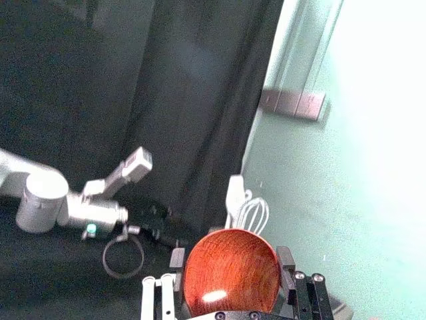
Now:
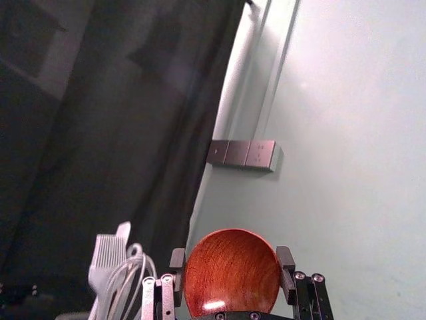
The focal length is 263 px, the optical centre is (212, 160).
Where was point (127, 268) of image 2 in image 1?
[246, 206]
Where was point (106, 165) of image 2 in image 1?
[177, 114]
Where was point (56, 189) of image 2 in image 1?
[142, 135]
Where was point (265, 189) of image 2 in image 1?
[311, 136]
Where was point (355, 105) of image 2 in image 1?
[408, 65]
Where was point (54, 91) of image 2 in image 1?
[136, 51]
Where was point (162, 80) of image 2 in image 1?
[222, 32]
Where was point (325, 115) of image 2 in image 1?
[376, 73]
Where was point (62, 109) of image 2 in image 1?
[143, 67]
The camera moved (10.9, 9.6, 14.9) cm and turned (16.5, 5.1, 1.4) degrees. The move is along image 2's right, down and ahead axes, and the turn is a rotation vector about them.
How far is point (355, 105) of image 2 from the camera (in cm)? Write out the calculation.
In image 1: (408, 65)
Lens distortion: small
Without the rotation = (408, 65) rotated by (-16.5, -5.1, -1.4) degrees = (363, 144)
Shift in y = 144 − 105 = 39 px
Pixels from centre = 144 − 160 = -16 px
Depth = (focal length × move down − pixels from centre × move ahead) ÷ shift = (263 × 9.6 − (-16) × 14.9) ÷ 39 = (2524.8 − (-238.4)) ÷ 39 = 2763.2 ÷ 39 = 70.9 cm
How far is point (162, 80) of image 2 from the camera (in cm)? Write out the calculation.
In image 1: (222, 32)
Lens distortion: small
Without the rotation = (222, 32) rotated by (-16.5, -5.1, -1.4) degrees = (197, 116)
Shift in y = 116 − 80 = 36 px
Pixels from centre = 116 − 160 = -44 px
Depth = (focal length × move down − pixels from centre × move ahead) ÷ shift = (263 × 9.6 − (-44) × 14.9) ÷ 36 = (2524.8 − (-655.6)) ÷ 36 = 3180.4 ÷ 36 = 88.3 cm
